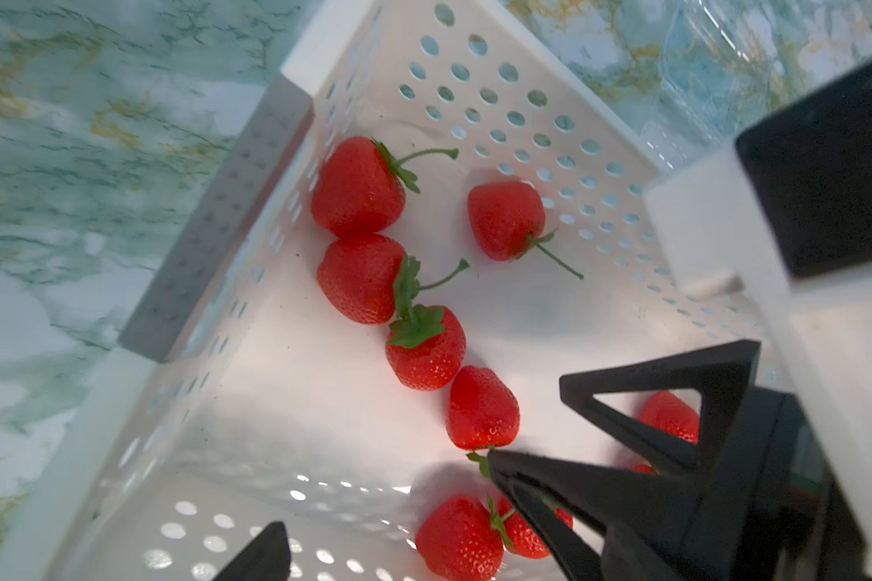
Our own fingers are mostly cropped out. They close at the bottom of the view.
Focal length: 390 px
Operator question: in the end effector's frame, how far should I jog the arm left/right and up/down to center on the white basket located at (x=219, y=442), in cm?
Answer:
Left by 10.1 centimeters / down by 3.8 centimeters
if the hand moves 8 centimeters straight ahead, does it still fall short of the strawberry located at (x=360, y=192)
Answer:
Yes
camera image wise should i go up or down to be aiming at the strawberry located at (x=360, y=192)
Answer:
Up
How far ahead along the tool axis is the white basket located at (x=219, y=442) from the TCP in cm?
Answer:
7.4 centimeters
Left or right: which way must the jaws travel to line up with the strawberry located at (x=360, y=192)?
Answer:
Left
